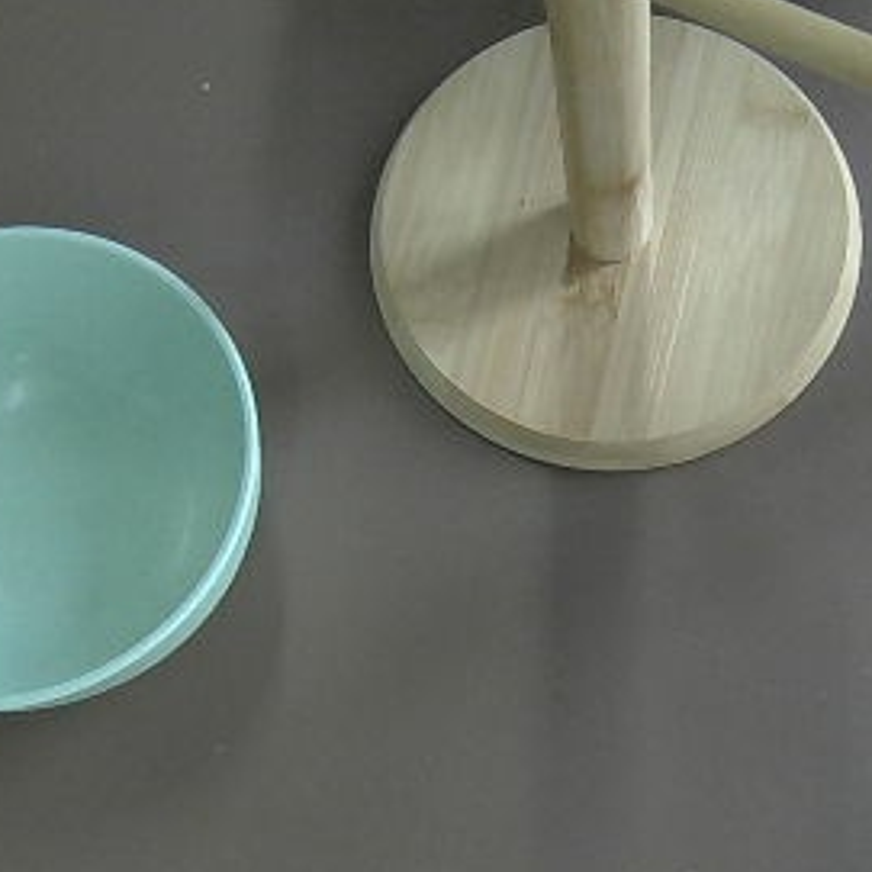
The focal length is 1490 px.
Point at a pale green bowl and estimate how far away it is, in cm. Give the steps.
Pixel: (1, 452)
Edges: (3, 230), (3, 709)
Size in pixels = 709 - 230 = 479 px
True size ≈ 13.1 cm
Depth = focal length * true size / size in pixels = 1490 * 13.1 / 479 = 40.7 cm
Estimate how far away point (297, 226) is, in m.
0.466
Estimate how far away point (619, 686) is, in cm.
43.0
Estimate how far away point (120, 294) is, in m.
0.408
